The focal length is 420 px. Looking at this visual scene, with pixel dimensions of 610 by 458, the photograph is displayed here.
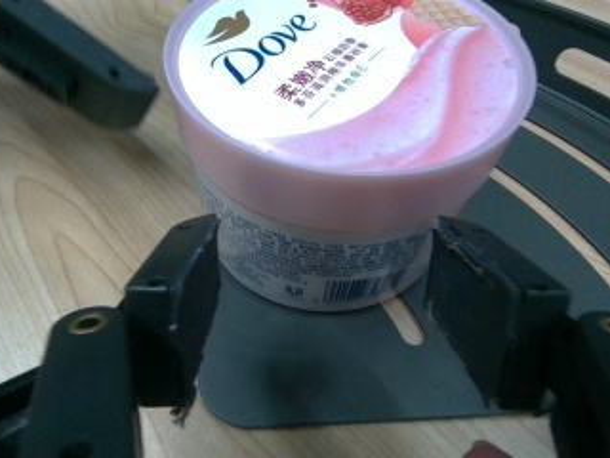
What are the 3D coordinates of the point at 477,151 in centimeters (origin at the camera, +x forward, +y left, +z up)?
(9.5, -3.9, 1.7)

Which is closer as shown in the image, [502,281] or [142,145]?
[502,281]

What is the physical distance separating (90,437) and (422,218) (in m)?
0.072

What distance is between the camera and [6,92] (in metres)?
0.203

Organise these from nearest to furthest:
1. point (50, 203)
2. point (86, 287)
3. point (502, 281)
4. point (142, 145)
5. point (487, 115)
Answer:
point (502, 281), point (487, 115), point (86, 287), point (50, 203), point (142, 145)

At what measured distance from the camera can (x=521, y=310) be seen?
0.226ft

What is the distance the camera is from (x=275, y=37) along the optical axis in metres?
0.112

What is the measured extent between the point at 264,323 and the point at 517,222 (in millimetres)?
110

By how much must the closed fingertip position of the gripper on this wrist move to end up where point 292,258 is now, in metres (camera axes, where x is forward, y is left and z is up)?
(0.004, 0.006, -0.002)

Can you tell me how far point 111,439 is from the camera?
0.045 meters

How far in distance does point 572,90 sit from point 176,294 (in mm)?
223

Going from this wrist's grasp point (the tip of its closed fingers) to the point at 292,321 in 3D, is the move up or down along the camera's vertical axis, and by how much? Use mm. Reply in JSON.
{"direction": "down", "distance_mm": 25}

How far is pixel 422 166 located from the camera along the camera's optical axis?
92 mm

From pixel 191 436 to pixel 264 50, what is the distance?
0.111 m

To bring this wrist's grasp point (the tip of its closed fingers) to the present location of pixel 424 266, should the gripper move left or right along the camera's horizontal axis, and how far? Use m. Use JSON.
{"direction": "right", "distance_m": 0.037}

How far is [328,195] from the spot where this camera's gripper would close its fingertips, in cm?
2.4

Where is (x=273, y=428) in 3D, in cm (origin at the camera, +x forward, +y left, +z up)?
(12.2, 0.9, -5.9)

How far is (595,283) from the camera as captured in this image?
0.515ft

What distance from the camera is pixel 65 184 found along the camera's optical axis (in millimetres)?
170

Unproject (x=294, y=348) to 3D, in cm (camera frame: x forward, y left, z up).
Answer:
(13.6, 0.4, -3.9)

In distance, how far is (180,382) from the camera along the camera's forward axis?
6.9cm

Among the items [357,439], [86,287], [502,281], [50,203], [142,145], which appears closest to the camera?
[502,281]

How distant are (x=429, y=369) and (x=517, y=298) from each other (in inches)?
2.90

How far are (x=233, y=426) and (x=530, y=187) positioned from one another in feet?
0.502

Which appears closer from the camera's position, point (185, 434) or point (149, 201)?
point (185, 434)

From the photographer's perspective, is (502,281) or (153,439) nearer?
(502,281)

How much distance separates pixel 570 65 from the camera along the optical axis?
0.778ft
